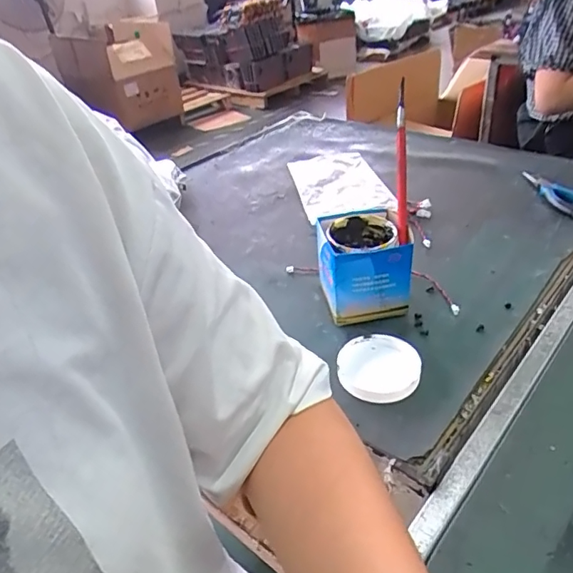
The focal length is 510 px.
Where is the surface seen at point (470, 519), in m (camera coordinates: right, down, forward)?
(0.146, 0.185, 0.408)

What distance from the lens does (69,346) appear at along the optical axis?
0.21 m

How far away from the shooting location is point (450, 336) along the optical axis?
598mm

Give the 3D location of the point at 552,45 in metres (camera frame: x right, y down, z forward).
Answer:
(0.633, -0.572, 1.220)

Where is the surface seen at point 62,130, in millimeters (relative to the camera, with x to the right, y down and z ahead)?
(-95, -66, 218)

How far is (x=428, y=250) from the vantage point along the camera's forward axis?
2.488 ft

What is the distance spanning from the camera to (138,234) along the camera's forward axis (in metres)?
0.24

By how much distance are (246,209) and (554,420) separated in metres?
0.60

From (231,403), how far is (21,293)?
0.13 metres

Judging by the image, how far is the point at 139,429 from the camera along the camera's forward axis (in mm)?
255

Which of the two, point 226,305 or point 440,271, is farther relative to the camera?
point 440,271

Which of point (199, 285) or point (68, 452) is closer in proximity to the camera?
point (68, 452)

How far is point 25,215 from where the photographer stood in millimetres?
202

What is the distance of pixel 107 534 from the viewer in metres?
0.21

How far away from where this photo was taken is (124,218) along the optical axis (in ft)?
0.77

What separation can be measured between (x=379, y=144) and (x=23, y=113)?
95.7 centimetres

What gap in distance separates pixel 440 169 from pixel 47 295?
92.1 cm

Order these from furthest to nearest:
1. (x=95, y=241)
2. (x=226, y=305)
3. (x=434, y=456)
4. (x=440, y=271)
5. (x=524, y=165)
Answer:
1. (x=524, y=165)
2. (x=440, y=271)
3. (x=434, y=456)
4. (x=226, y=305)
5. (x=95, y=241)

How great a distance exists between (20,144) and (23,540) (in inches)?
5.93

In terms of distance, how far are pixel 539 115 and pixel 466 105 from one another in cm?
58.8

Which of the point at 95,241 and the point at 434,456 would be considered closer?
the point at 95,241

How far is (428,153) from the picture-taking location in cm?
103.9

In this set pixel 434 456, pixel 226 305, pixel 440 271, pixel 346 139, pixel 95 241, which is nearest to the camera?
pixel 95 241
